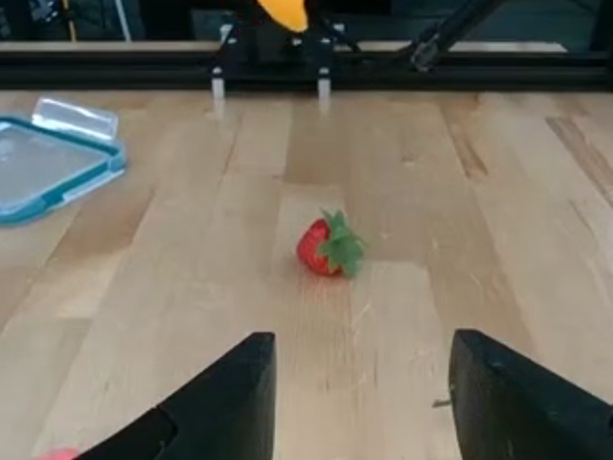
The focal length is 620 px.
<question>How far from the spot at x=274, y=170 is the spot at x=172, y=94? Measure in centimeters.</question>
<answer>20.9 cm</answer>
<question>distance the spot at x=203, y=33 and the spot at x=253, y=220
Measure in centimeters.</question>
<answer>63.2 cm</answer>
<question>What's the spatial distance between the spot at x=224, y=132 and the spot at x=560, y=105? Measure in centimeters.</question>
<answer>33.0 cm</answer>
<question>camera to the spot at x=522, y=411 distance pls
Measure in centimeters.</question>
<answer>7.6 cm</answer>
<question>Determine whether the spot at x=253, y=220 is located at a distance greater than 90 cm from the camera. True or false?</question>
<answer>False</answer>
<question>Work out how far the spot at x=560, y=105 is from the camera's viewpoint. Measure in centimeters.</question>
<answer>61.2 cm</answer>
